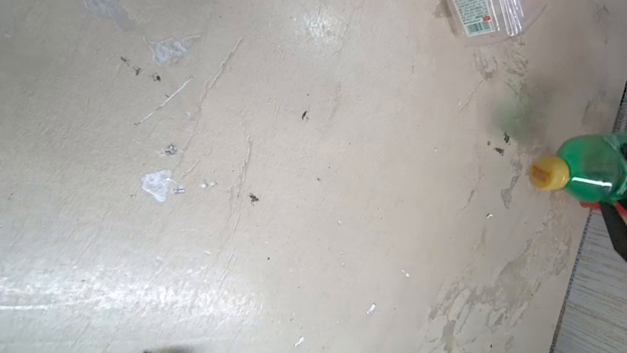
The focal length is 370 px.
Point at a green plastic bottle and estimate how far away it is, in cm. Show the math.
Position in the image: (588, 170)
Edge pixels: (602, 135), (608, 201)
Span in the image = √((608 − 602)² + (201 − 135)²) = 66 px
Actual span ≈ 6.1 cm
Distance from the camera = focal length × actual span ÷ span in the image = 370 × 6.1 ÷ 66 = 34.2 cm
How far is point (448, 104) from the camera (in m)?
0.356
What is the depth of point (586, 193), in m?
0.357
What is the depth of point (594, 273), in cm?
66.0
